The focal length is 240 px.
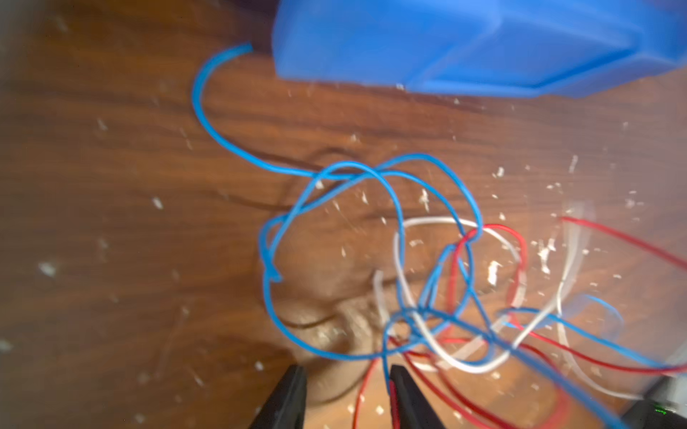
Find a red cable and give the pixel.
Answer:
[362,387]

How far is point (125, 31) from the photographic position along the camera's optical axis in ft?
0.23

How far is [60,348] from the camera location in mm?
64

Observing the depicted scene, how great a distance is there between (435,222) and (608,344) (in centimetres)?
27.0

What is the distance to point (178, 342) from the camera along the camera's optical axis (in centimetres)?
7.6

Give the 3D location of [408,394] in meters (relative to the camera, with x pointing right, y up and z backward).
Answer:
(0.020, -0.051, -0.070)

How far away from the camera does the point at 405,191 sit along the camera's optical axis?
0.373 ft

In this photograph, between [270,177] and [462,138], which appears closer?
[270,177]

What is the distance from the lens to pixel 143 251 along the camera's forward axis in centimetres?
7.1

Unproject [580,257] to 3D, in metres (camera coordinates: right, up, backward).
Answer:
(0.196, -0.033, -0.197)

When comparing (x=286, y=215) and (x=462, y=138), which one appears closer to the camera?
(x=286, y=215)

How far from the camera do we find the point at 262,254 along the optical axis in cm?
8.7

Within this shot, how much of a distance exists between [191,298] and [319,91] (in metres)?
0.08

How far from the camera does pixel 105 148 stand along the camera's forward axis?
6.8cm

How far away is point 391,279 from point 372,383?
47 mm

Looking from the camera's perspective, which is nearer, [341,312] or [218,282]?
[218,282]

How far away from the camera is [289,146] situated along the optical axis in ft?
0.29

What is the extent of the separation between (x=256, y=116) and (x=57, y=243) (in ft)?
0.21
